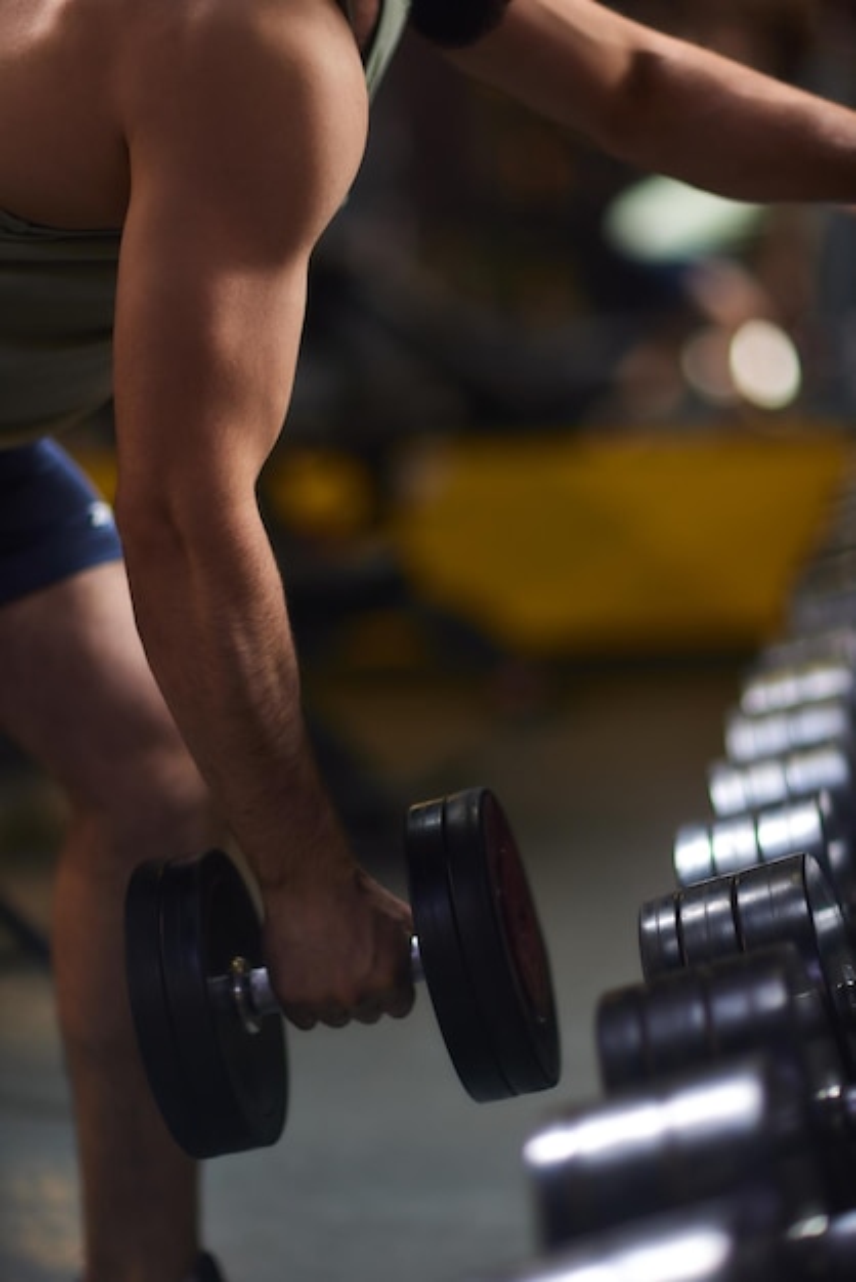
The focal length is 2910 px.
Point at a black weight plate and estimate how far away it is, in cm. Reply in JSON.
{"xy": [207, 1024], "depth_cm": 194.7}
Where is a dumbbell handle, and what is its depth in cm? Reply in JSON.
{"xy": [263, 992], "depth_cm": 196.5}
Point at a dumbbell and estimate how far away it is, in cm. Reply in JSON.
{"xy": [240, 1006], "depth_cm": 197.7}
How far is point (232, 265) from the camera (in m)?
1.776
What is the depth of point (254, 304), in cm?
179.1
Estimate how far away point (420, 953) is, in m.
1.909
